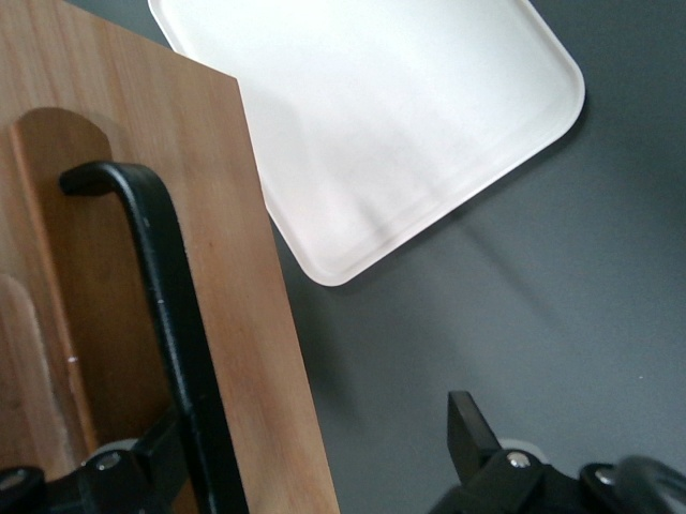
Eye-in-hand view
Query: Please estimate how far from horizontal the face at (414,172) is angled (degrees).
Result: 1°
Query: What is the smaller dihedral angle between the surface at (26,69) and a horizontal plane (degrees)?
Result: 90°
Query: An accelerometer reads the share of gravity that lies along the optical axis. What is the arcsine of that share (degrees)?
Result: 63°
